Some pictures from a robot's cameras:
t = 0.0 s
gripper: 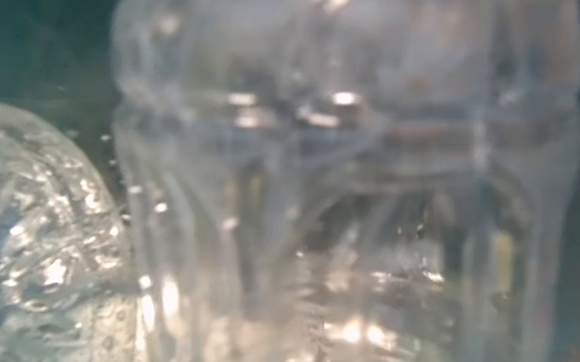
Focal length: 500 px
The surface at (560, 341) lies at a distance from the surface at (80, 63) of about 4.8 inches.
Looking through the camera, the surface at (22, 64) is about 4.3 inches away.
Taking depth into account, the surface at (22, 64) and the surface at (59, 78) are 0.3 inches apart.
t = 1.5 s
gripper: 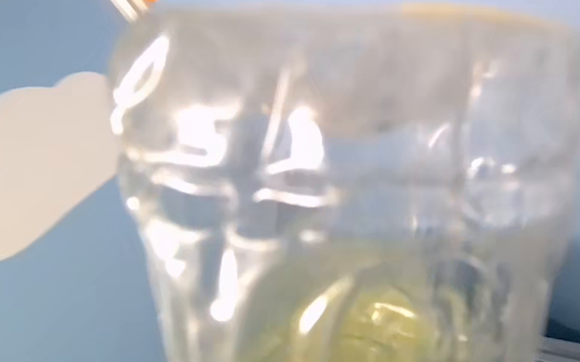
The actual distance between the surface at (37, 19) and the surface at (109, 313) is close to 14.6 inches.
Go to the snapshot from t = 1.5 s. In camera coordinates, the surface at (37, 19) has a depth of 26.6 inches.
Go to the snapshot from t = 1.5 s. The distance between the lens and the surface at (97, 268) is 27.0 inches.
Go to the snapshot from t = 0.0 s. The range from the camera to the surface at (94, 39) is 4.2 inches.
